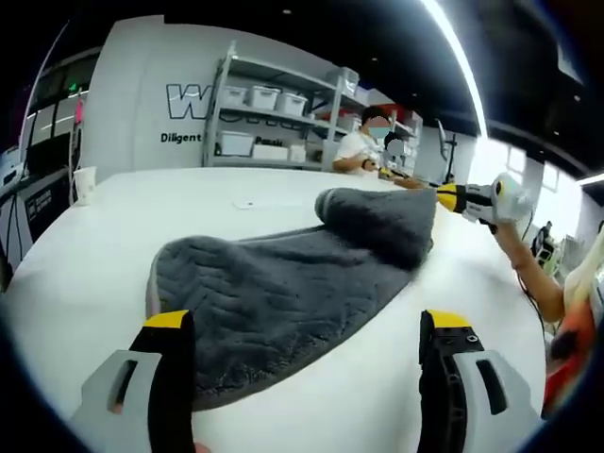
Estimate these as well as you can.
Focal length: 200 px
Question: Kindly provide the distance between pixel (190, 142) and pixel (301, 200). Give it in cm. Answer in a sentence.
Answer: The real-world distance between pixel (190, 142) and pixel (301, 200) is approximately 226.8 centimeters.

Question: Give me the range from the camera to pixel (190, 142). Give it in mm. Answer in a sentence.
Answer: Measured from the camera, pixel (190, 142) is 1995 millimeters away.

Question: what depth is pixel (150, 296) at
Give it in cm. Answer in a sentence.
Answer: The camera is separated from pixel (150, 296) by 12.2 centimeters.

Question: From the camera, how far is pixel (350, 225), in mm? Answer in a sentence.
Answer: From the viewpoint of this photo, pixel (350, 225) is 303 millimeters away.

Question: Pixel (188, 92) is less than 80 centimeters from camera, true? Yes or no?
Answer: No.

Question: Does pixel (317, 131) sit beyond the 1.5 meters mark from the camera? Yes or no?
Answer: Yes.

